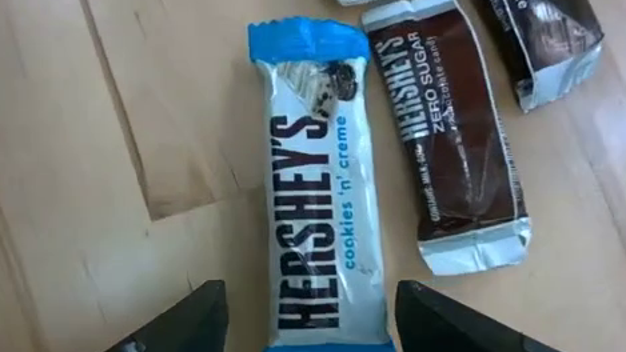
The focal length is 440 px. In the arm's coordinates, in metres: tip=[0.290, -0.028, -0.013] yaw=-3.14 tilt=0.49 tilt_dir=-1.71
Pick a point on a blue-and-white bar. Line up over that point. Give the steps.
Blue-and-white bar: pixel (318, 206)
Spot straight below the gripper: (323, 303)
Error right in the image ≈ -0.003 m
Error up in the image ≈ 0.022 m
Image right, in the arm's axes = (cos(yaw), sin(yaw)) = (cos(-3.14), sin(-3.14)) = (-1.000, -0.002)
Image up, in the arm's axes = (-sin(yaw), cos(yaw)) = (0.002, -1.000)
Move = error right · image right + error up · image up = -0.003 · (-1.000, -0.002) + 0.022 · (0.002, -1.000) = (0.003, -0.022) m
Target = tip + move = (0.290, -0.028) + (0.003, -0.022) = (0.293, -0.050) m
Length of the move = √(0.003² + (-0.022)²) = 0.022 m
Lined up already (within 0.02 m)? 0.022 ≥ 0.02, so no
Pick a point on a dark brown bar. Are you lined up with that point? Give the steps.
Dark brown bar: pixel (445, 140)
Spot straight below the gripper: (323, 303)
Error right in the image ≈ 0.030 m
Error up in the image ≈ 0.040 m
Image right, in the arm's axes = (cos(yaw), sin(yaw)) = (cos(-3.14), sin(-3.14)) = (-1.000, -0.002)
Image up, in the arm's axes = (-sin(yaw), cos(yaw)) = (0.002, -1.000)
Move = error right · image right + error up · image up = 0.030 · (-1.000, -0.002) + 0.040 · (0.002, -1.000) = (-0.030, -0.040) m
Target = tip + move = (0.290, -0.028) + (-0.030, -0.040) = (0.260, -0.068) m
Length of the move = √((-0.030)² + (-0.040)²) = 0.050 m
Lined up (within 0.02 m)? 0.050 ≥ 0.02, so no
